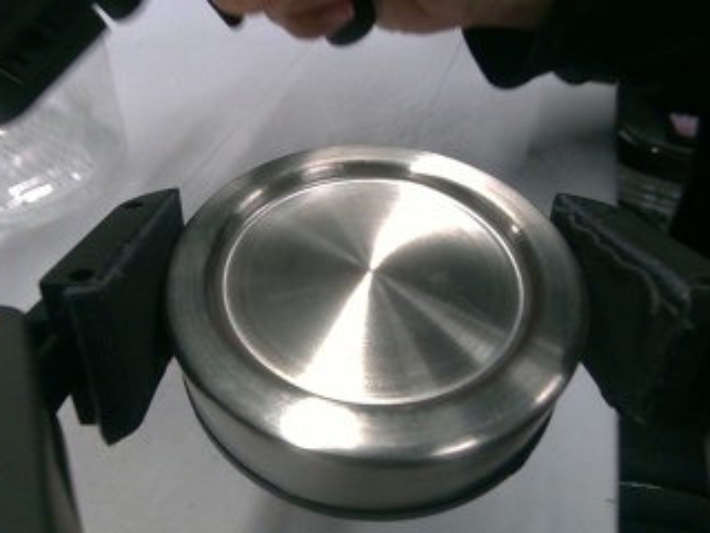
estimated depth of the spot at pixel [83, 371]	0.072 metres
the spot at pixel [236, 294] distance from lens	0.083 metres
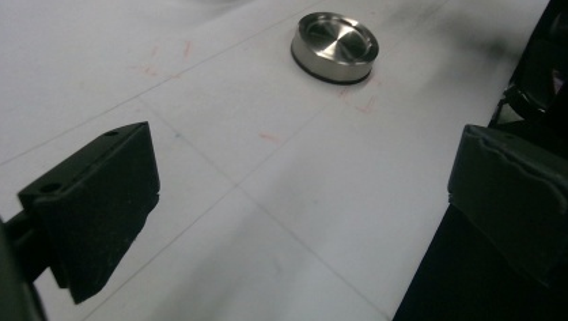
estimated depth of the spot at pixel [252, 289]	0.143 metres
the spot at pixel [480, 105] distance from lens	0.265 metres
